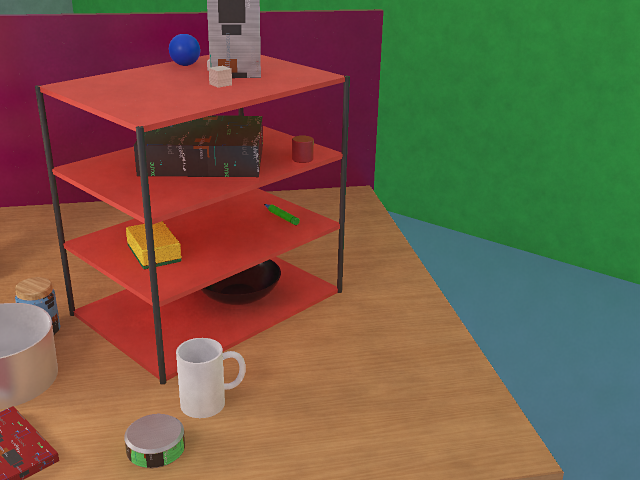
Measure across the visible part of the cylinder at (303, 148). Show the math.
Actual size ≈ 4.6 cm
Edges: (303, 136), (303, 162)
Apparent size = 162 - 136 = 26 px
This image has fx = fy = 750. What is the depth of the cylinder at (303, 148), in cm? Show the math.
Depth = focal length * actual size / apparent size = 750 * 4.6 / 26 = 132.7 cm
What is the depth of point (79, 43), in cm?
172.8
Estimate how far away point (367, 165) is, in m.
2.007
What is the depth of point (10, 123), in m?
1.777
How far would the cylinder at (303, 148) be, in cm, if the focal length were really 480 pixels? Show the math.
Depth = focal length * actual size / apparent size = 480 * 4.6 / 26 = 84.9 cm
